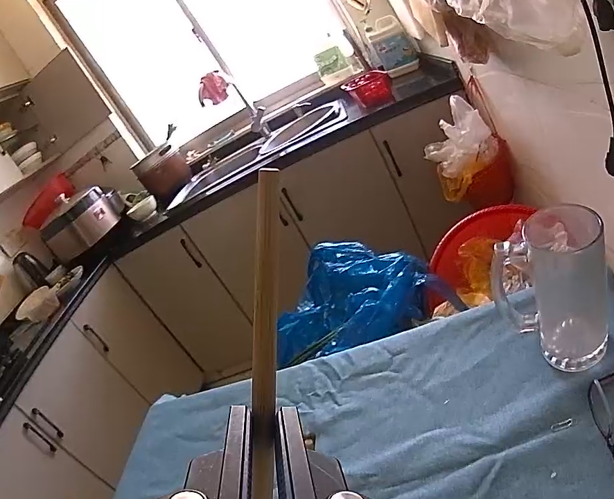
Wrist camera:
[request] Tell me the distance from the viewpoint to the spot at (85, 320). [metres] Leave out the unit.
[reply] 1.315
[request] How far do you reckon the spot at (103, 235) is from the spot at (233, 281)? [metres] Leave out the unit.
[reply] 0.549
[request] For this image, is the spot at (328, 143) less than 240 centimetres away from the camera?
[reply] Yep.
